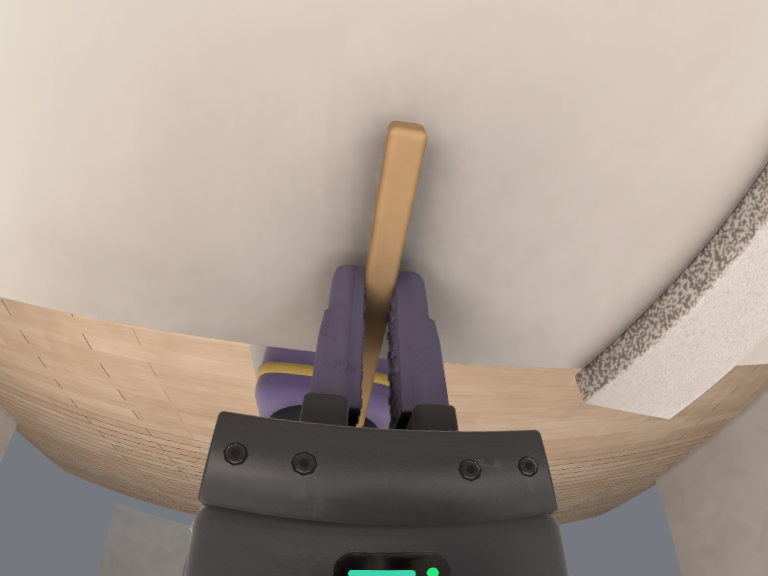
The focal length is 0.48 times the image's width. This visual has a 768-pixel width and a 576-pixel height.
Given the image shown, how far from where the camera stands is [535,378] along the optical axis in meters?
1.511

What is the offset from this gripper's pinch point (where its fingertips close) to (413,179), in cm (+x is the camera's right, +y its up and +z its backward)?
(1.0, 2.8, 3.8)

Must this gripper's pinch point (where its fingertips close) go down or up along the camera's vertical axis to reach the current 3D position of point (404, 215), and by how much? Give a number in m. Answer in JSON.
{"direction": "up", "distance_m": 0.019}

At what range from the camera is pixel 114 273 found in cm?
13.7

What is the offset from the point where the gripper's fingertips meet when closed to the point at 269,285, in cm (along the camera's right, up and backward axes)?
(-4.4, 0.0, -1.2)

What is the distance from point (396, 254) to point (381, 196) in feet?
0.064

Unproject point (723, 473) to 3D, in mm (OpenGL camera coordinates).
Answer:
(3514, -1920, -2242)

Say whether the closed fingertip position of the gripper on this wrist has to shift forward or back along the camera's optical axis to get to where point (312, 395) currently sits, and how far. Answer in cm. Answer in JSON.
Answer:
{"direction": "back", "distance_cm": 5.1}

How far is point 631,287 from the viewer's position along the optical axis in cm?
14.4

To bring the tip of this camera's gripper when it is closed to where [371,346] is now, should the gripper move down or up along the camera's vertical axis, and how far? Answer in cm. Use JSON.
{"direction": "down", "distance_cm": 2.3}

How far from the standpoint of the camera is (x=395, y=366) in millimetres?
97

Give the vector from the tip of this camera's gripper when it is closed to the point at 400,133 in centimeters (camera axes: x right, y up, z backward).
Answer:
(0.7, 3.7, 4.6)

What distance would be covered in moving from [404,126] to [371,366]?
3.70 inches

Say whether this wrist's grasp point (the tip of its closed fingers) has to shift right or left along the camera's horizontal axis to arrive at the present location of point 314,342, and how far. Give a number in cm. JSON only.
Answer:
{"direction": "left", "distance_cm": 3.0}

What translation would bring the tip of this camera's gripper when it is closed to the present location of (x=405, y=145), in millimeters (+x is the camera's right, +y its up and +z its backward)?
(8, 35, 44)

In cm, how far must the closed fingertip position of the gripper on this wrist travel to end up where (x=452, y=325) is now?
4.6

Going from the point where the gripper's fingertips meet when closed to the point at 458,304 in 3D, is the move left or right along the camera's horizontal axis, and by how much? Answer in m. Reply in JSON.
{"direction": "right", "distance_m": 0.034}

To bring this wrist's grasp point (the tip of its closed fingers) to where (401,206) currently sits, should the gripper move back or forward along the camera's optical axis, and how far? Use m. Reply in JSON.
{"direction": "back", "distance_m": 0.032}

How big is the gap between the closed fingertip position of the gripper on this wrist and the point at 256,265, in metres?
0.048
